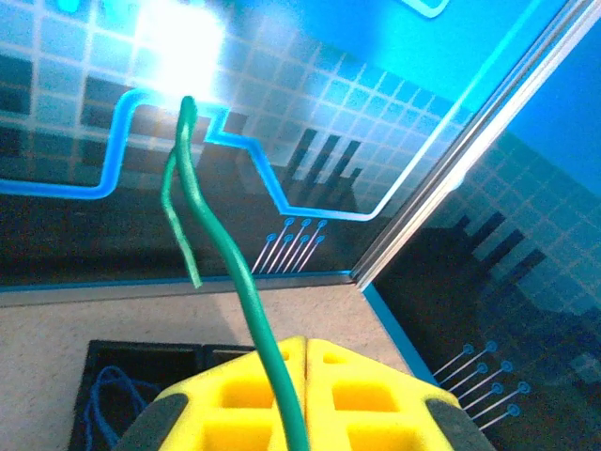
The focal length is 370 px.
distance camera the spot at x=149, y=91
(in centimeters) It's roughly 37.6 cm from the lens.
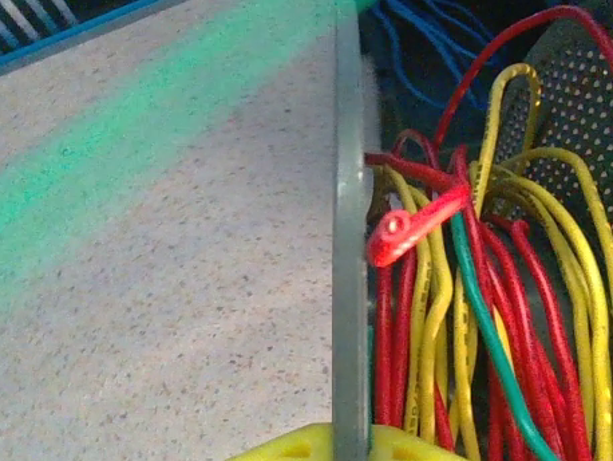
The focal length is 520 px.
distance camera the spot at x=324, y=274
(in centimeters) It's roughly 35.0 cm from the lens.
